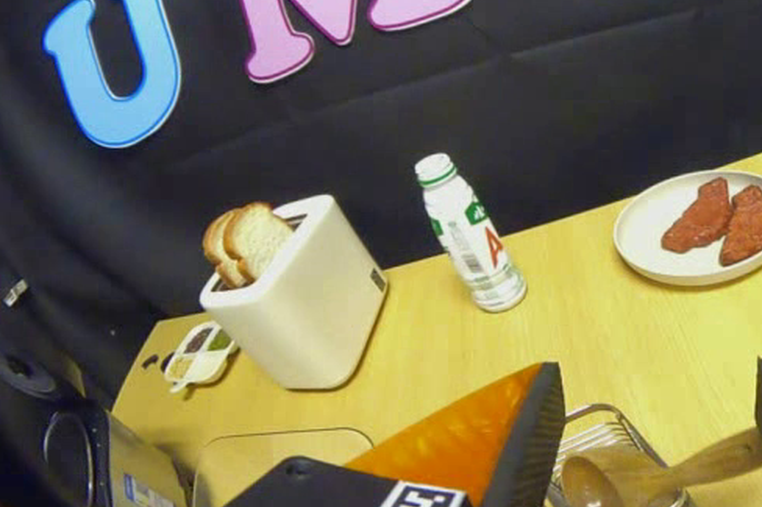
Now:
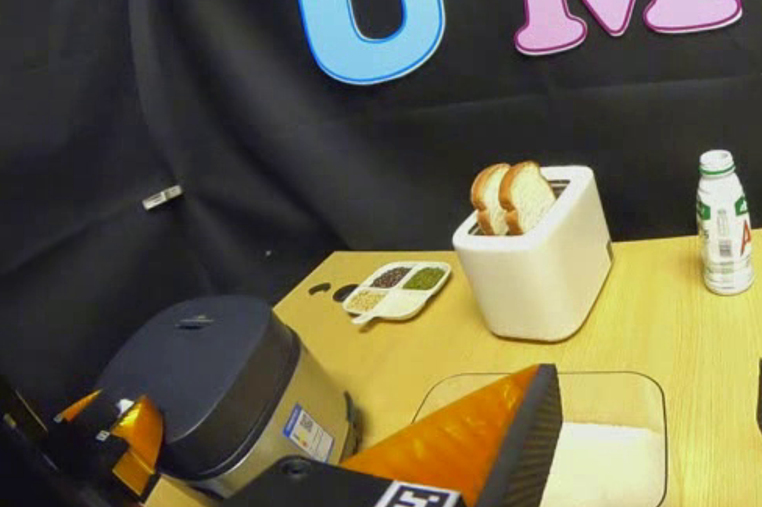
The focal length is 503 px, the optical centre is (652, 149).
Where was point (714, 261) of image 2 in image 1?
[468, 278]
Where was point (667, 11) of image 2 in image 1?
[391, 6]
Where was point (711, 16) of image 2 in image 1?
[439, 2]
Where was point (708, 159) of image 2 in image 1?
[423, 168]
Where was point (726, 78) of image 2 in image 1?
[472, 67]
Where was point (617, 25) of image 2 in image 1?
[343, 33]
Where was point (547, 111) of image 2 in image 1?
[296, 139]
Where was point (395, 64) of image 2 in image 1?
[147, 120]
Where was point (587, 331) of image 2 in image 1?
[365, 372]
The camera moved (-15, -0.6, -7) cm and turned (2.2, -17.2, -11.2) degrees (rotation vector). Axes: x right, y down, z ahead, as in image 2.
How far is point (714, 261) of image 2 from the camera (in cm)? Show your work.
Match in image 1: (468, 278)
Lens distortion: too large to triangulate
Depth: about 61.8 cm
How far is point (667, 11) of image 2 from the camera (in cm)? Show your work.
Match in image 1: (391, 6)
Lens distortion: too large to triangulate
Depth: about 78.7 cm
